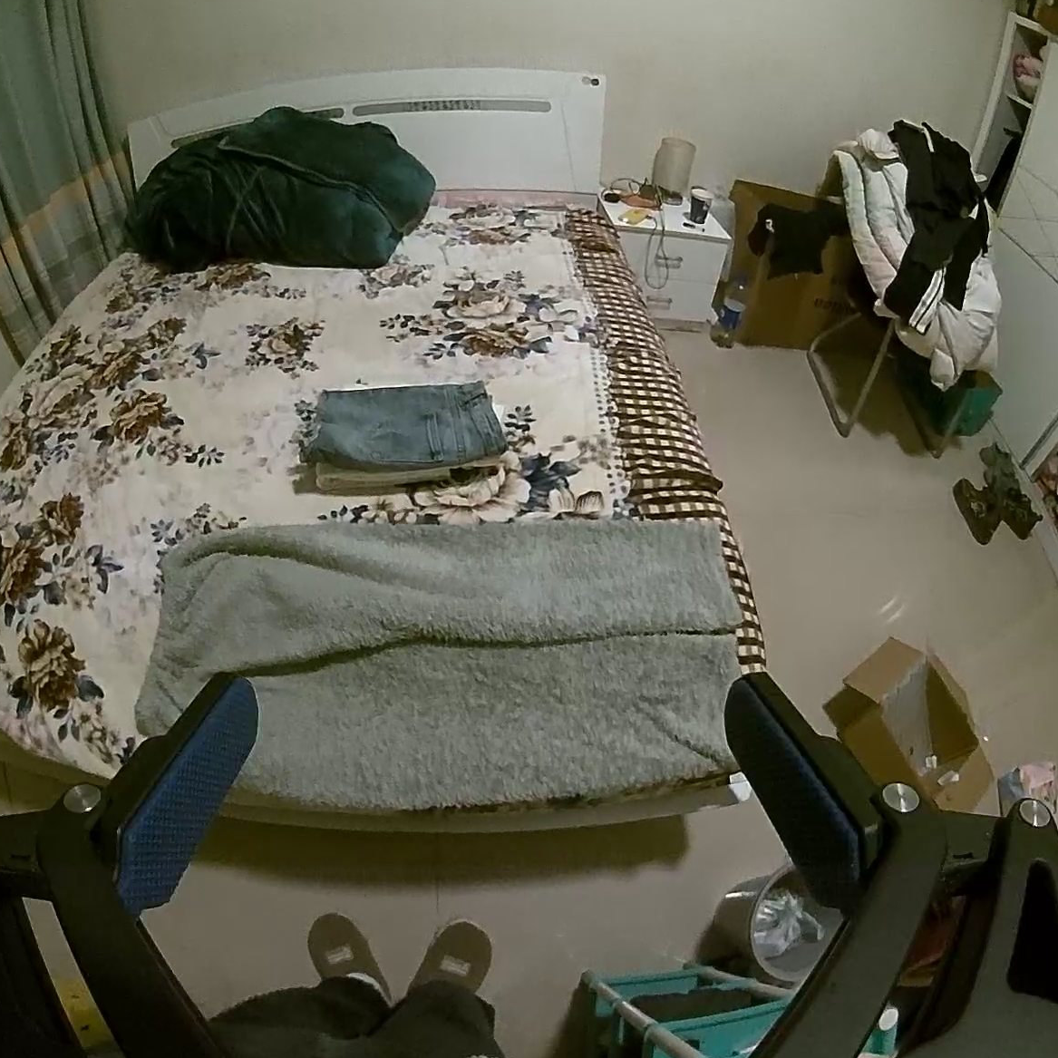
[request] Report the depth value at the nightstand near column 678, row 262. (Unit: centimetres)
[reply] Around 172.7 centimetres
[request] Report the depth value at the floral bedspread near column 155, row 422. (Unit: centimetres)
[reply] Around 99.5 centimetres
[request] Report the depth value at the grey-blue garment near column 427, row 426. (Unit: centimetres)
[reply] Around 89.5 centimetres
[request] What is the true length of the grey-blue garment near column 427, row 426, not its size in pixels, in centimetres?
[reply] Around 29.7 centimetres
